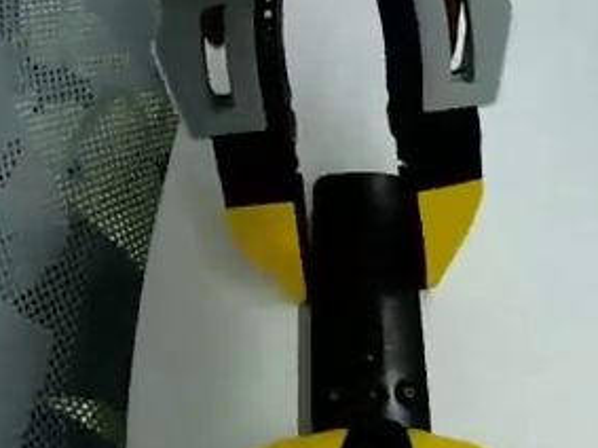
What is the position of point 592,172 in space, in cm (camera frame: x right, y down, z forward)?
(13.7, -2.4, 17.5)

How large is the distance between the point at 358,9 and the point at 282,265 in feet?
0.61

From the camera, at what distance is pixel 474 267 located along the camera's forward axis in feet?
0.53

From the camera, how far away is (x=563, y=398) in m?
0.13

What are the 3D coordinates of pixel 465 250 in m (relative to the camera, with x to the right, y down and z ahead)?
(0.065, 0.011, 0.166)

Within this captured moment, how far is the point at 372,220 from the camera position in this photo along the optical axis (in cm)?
16.9

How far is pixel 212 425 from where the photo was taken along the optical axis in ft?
0.48

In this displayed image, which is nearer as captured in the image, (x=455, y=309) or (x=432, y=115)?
(x=432, y=115)

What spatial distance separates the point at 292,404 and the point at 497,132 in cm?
15.1

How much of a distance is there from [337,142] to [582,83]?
146mm

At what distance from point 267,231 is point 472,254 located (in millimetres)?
81

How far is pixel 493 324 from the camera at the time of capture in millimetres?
150

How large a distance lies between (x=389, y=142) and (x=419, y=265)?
0.218 ft

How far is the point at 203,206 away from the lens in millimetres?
193

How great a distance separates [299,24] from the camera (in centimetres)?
25.1

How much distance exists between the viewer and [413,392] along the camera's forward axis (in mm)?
138

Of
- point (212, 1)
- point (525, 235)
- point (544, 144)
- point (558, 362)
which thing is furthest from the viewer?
point (544, 144)

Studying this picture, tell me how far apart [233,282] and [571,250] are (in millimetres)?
138

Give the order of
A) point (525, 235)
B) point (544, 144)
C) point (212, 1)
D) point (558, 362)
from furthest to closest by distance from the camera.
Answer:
point (544, 144)
point (525, 235)
point (558, 362)
point (212, 1)

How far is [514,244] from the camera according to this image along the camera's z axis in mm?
164

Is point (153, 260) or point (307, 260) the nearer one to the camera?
point (307, 260)

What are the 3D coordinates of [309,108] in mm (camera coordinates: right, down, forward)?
(4, -56, 213)
